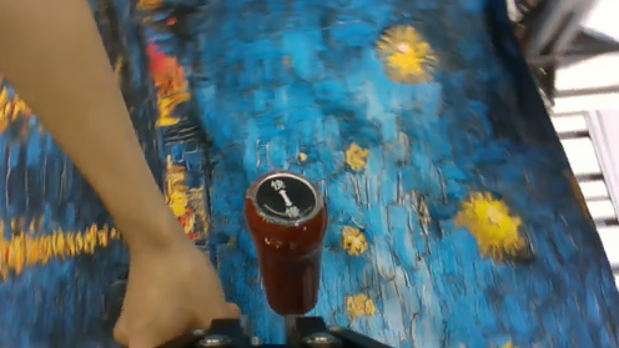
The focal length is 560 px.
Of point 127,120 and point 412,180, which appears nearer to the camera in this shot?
point 127,120

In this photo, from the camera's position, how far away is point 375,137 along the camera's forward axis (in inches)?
20.29

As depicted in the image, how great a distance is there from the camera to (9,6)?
12.38 inches

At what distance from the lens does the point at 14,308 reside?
1.598 feet

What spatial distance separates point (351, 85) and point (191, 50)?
162mm

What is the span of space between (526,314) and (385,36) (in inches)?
10.89

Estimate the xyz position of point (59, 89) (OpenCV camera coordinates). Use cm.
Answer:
(-15.5, -5.3, 34.2)

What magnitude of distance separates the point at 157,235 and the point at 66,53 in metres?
0.132

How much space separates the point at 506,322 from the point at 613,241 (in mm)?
112

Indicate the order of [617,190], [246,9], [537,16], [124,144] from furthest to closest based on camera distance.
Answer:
[246,9] → [617,190] → [537,16] → [124,144]

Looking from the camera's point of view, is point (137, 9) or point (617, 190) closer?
point (617, 190)

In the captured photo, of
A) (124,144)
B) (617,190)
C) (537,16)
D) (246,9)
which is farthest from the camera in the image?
(246,9)

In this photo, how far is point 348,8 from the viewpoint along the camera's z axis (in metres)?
0.557

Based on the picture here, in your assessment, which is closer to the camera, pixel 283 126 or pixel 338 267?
pixel 338 267

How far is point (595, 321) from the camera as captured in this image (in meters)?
0.460

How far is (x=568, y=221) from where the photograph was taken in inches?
19.06

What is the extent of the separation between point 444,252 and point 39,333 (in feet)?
1.164

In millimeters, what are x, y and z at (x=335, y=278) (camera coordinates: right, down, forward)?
(22, 89, 481)

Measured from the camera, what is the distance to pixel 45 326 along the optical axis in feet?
1.578

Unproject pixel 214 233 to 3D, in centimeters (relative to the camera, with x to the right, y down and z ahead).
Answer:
(-8.5, 5.3, 49.8)

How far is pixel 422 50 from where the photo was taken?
0.539 metres

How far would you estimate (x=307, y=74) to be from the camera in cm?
53.9

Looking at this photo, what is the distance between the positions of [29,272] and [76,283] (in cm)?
4.6
